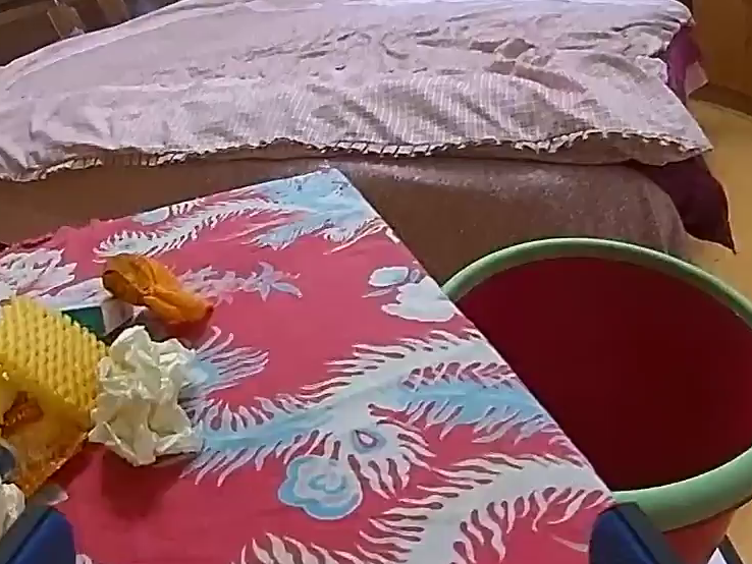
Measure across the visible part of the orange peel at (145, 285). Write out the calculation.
Physical size ~ 7.0 cm
Opposite edges: (105, 263), (206, 320)
Size in pixels = sqrt((206 - 105)**2 + (320 - 263)**2) = 116 px
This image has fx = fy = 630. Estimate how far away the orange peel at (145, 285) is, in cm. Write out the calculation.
Distance = focal length * physical size / size in pixels = 630 * 7.0 / 116 = 38.0 cm
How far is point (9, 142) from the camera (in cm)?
136.4
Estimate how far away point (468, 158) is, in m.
0.804
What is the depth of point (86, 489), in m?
0.269
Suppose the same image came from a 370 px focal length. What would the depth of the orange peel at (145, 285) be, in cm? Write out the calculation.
Distance = focal length * physical size / size in pixels = 370 * 7.0 / 116 = 22.3 cm
